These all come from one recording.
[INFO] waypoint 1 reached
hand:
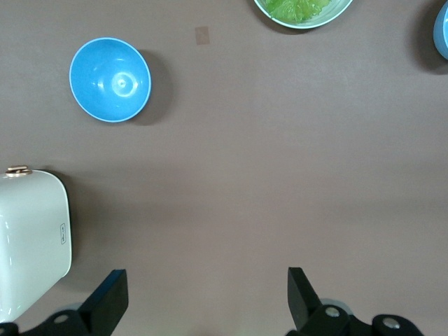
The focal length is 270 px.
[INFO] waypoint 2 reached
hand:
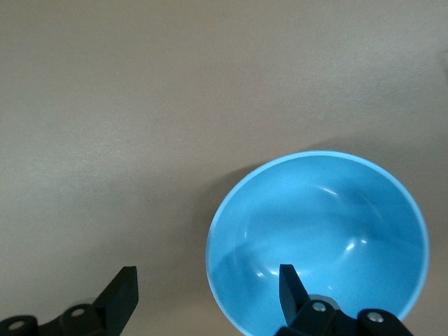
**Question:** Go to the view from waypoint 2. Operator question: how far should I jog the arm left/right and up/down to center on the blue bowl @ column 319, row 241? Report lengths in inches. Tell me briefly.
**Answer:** The offset is 3 inches to the right and 0 inches up.

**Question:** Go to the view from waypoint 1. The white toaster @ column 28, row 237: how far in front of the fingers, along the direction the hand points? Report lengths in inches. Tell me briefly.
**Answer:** It's 10 inches.

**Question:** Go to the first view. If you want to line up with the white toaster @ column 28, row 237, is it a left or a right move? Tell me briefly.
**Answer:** Left, I think.

